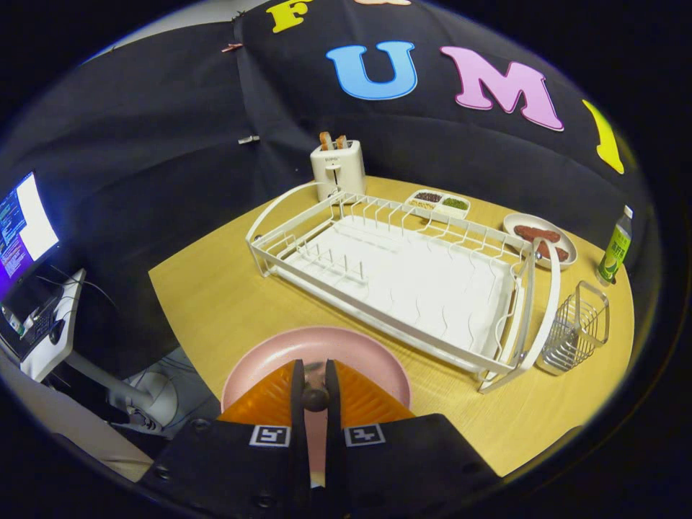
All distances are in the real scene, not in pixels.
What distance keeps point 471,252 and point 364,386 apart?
0.358 m

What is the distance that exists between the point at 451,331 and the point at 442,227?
291mm

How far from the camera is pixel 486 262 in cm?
36.0

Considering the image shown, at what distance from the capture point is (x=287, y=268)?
1.007ft

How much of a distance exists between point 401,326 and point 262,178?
40.39 inches

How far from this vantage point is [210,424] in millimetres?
53

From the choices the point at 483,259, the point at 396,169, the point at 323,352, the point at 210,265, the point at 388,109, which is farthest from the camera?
the point at 396,169

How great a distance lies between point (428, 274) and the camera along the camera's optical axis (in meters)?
0.351

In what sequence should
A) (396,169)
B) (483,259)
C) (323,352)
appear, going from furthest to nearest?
(396,169)
(483,259)
(323,352)

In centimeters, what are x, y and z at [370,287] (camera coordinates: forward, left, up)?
(34.1, -3.6, -4.6)

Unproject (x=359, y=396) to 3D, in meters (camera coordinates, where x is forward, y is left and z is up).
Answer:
(0.095, -0.009, -0.074)

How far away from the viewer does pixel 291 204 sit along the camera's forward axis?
25.52 inches

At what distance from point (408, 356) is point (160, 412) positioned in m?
1.364

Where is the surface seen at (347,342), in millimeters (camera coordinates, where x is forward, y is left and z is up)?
(244, -4, -104)

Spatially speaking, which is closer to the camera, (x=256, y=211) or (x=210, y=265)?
(x=210, y=265)

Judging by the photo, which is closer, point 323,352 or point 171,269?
point 323,352

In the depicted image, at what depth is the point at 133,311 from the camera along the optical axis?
72.7cm

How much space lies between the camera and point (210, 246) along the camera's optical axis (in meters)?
0.509

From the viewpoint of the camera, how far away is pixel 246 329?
30.0 cm

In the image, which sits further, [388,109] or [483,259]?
[388,109]

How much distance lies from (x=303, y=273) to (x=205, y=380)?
210mm

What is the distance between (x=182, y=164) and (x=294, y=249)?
0.723 meters

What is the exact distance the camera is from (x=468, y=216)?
20.46 inches
